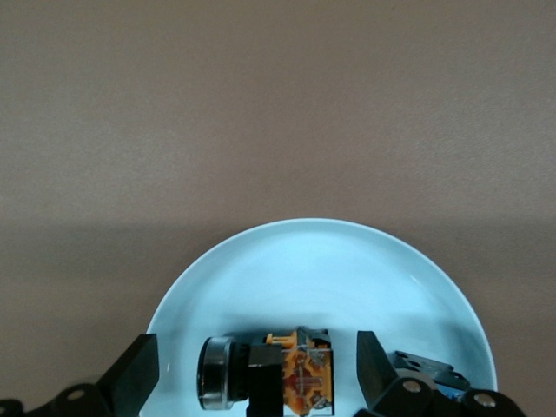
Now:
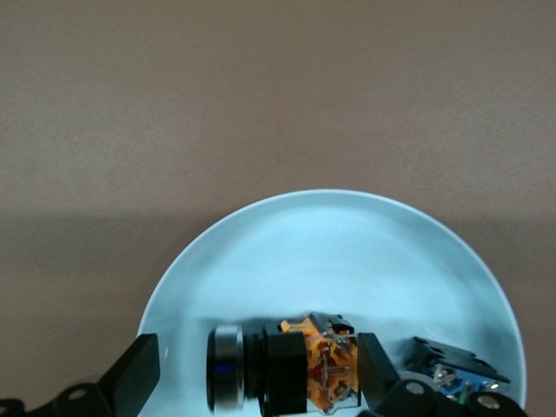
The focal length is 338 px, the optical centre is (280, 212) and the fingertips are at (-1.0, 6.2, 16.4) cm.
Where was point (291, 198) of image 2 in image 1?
[279, 226]
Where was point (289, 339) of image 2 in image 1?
[268, 350]
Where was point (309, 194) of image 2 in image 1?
[295, 222]
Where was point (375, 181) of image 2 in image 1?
[356, 207]
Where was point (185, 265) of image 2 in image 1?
[187, 282]
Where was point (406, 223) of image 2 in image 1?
[383, 247]
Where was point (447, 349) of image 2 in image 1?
[425, 363]
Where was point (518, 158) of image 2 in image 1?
[488, 184]
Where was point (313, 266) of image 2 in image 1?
[299, 285]
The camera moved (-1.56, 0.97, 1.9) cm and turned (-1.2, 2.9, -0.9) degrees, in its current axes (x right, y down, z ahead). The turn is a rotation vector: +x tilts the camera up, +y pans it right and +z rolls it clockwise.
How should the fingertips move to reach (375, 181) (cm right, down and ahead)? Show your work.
Same point in image 1: (356, 207)
Lens distortion: small
Without the rotation = (356, 207) rotated by (1.2, -2.9, 0.9) degrees = (338, 201)
Parallax in x = 338 - 375 = -37 px
Pixels from centre = 338 - 280 = 58 px
Depth = (focal length * move right - pixels from centre * move ahead) / parallax = (338 * (-1.56) - 58 * 1.9) / (-37) = (-527.28 - 110.2) / (-37) = -637.48 / (-37) = 17.2 cm
Right of the camera = (x - centre x) * depth / focal length = (375 - 280) * 17.2 / 338 = 4.8 cm
Down from the camera = (y - centre y) * depth / focal length = (181 - 212) * 17.2 / 338 = -1.6 cm
Offset = (right, down, depth) - fingertips = (4.8, -1.6, 17.2) - (-1.0, 6.2, 16.4) = (5.8, -7.8, 0.8) cm
Between the fingers? no
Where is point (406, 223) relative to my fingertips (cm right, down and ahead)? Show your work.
Same point in image 1: (383, 247)
Lens distortion: small
Without the rotation = (383, 247) rotated by (1.2, -2.9, 0.9) degrees = (364, 241)
Parallax in x = 364 - 406 = -42 px
Pixels from centre = 364 - 280 = 84 px
Depth = (focal length * move right - pixels from centre * move ahead) / parallax = (338 * (-1.56) - 84 * 1.9) / (-42) = (-527.28 - 159.6) / (-42) = -686.88 / (-42) = 16.4 cm
Right of the camera = (x - centre x) * depth / focal length = (406 - 280) * 16.4 / 338 = 6.1 cm
Down from the camera = (y - centre y) * depth / focal length = (223 - 212) * 16.4 / 338 = 0.5 cm
Offset = (right, down, depth) - fingertips = (6.1, 0.5, 16.4) - (-1.0, 6.2, 16.4) = (7.1, -5.7, 0.0) cm
Between the fingers? no
